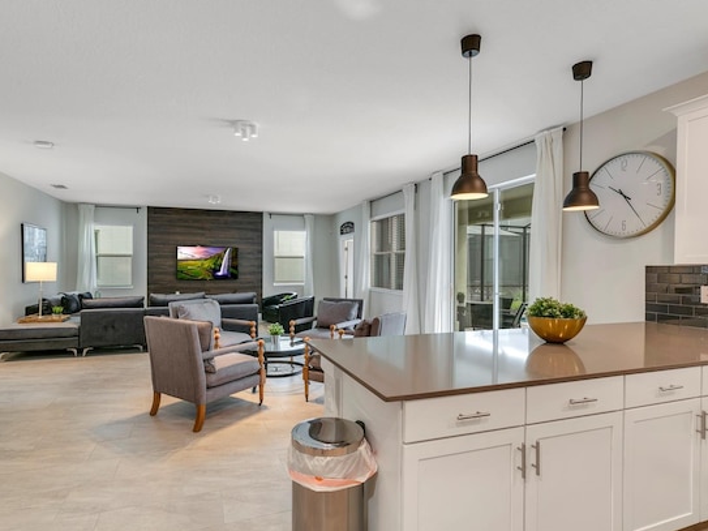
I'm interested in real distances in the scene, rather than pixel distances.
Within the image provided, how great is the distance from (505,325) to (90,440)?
4.18m

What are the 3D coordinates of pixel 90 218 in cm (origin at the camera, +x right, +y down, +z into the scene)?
(-530, -94, 809)

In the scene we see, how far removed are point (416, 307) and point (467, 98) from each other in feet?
11.7

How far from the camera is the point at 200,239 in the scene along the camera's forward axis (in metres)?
9.03

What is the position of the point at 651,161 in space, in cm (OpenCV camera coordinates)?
(211, -74, 307)

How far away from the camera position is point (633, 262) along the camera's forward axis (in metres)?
3.24

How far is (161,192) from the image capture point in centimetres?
694

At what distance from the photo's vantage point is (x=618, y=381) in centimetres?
181

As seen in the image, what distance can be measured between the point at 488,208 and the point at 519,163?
31.3 inches

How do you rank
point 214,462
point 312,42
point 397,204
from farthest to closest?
point 397,204 → point 214,462 → point 312,42

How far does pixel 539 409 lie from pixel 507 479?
293mm

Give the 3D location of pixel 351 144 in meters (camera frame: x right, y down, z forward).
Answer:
(-0.03, -1.24, 4.26)

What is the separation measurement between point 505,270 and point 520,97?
218 centimetres

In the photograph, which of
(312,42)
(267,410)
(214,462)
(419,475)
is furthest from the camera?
(267,410)

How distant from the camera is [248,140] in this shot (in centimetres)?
400

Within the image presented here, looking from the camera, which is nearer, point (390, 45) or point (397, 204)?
point (390, 45)

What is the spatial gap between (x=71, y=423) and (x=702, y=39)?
5.06 metres

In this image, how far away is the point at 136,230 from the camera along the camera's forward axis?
8558 millimetres

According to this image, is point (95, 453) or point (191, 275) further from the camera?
point (191, 275)

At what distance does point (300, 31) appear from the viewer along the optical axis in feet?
7.24

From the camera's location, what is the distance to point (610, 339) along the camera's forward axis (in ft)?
8.09

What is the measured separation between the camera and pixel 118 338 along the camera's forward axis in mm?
5732

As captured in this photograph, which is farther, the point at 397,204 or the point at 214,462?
the point at 397,204
